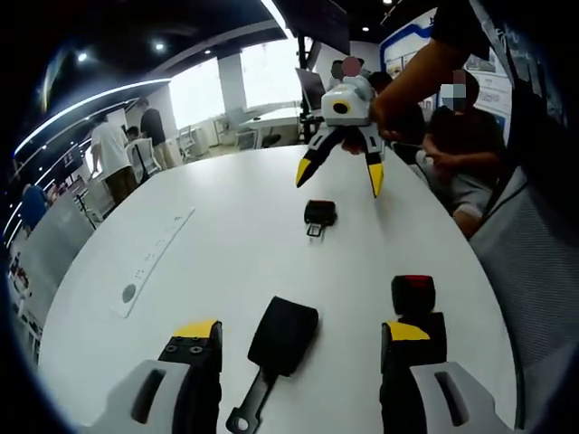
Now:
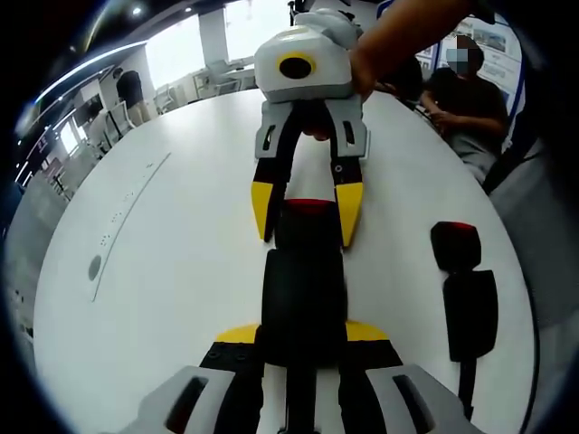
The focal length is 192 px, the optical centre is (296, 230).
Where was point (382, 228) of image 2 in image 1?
[354, 280]
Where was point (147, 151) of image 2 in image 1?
[175, 201]
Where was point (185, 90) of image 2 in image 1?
[207, 134]
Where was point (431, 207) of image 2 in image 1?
[402, 260]
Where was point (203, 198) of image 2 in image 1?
[224, 253]
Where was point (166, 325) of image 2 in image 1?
hidden
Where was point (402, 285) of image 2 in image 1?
[363, 322]
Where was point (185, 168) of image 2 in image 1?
[210, 225]
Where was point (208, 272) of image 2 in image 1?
[226, 306]
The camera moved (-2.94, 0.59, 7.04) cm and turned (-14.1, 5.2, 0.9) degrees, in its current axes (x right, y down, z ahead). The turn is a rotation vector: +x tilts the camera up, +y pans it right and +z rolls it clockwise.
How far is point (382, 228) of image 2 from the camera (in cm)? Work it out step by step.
Same point in image 1: (354, 280)
Lens distortion: small
Corrected for the turn = (354, 280) rotated by (14.1, -5.2, -0.9) degrees = (334, 230)
Disparity in x = 334 - 382 = -48 px
Pixels from centre = 334 - 296 = 38 px
Depth = (focal length * move right - pixels from centre * move ahead) / disparity = (192 * (-2.94) - 38 * 7.04) / (-48) = (-564.48 - 267.52) / (-48) = -832 / (-48) = 17.3 cm
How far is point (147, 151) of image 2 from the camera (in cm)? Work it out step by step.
Same point in image 1: (175, 201)
Lens distortion: too large to triangulate
Depth by eye ≈ 31.9 cm
